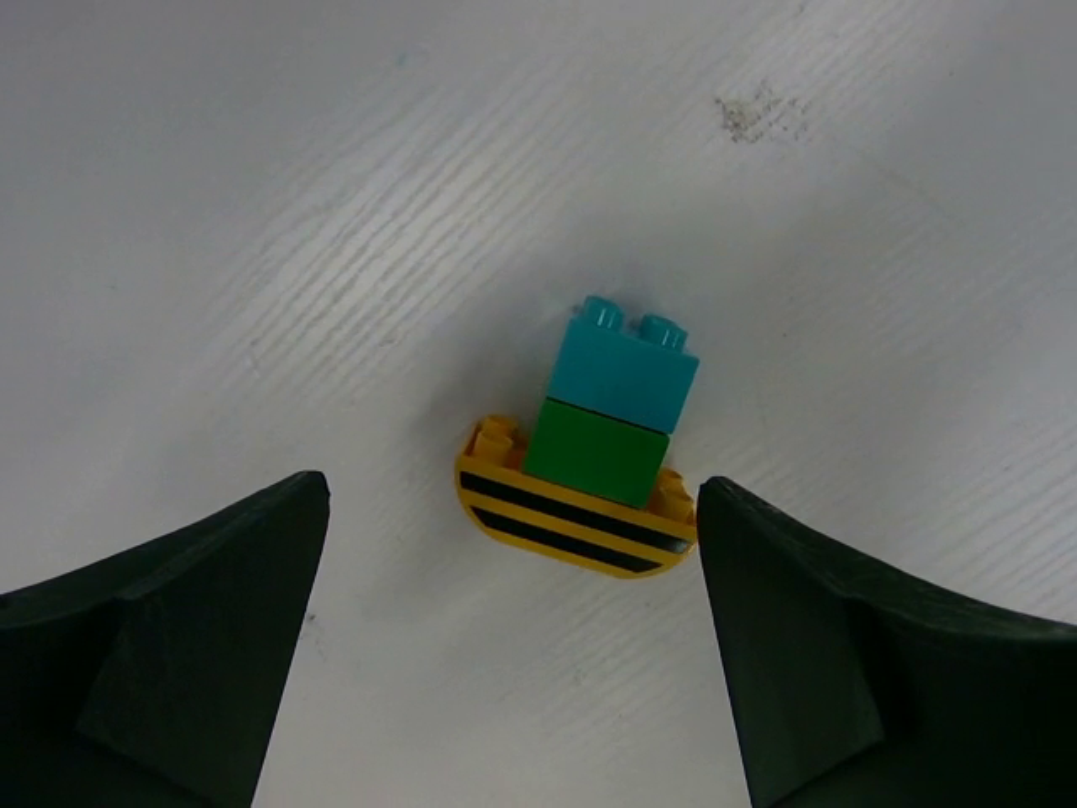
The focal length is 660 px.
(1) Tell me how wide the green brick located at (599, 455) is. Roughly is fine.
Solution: I'd estimate 2 cm.
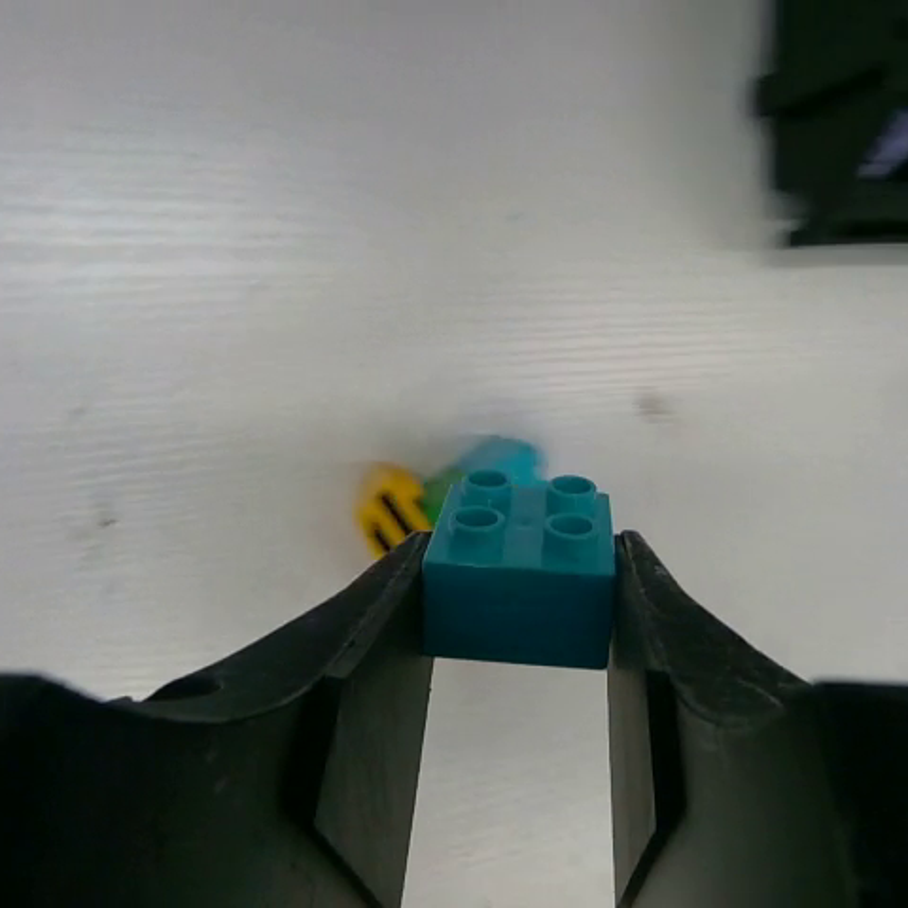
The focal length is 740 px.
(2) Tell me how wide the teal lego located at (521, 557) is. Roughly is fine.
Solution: I'd estimate 3 cm.
